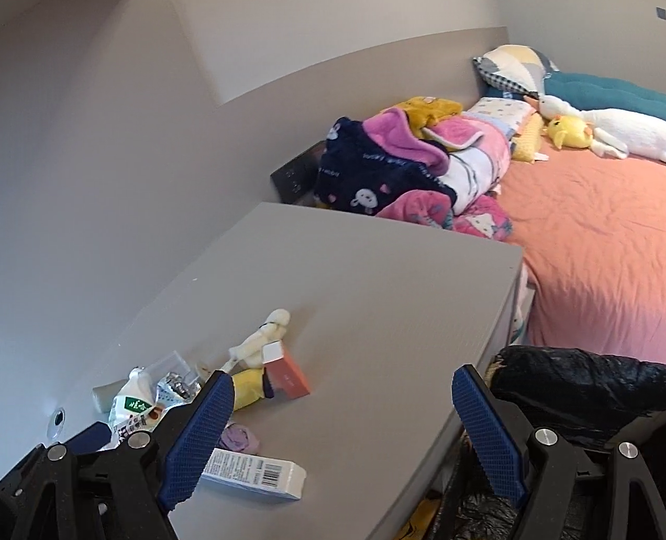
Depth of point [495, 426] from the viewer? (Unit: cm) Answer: 7.4 centimeters
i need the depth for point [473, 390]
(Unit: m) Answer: 0.091 meters
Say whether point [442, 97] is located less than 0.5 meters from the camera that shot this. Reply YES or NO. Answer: NO
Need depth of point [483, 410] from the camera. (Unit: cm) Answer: 8.3 centimeters
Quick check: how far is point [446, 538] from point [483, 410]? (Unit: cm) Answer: 27.3 centimeters
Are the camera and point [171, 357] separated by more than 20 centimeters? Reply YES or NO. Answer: YES
